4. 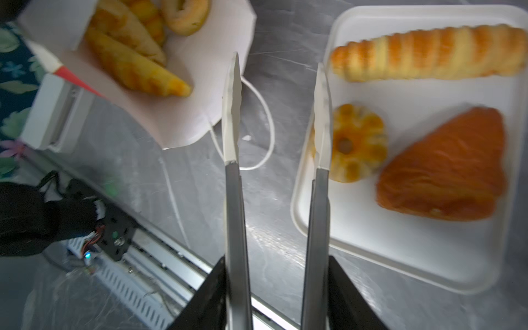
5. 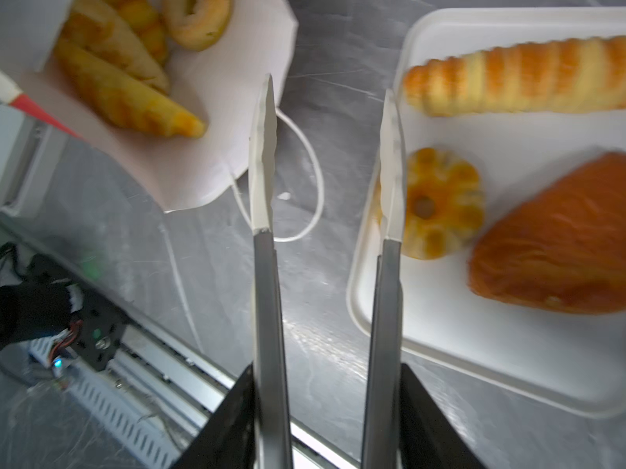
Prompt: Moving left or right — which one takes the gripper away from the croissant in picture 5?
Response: Left.

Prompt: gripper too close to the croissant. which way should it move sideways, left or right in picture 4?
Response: Left.

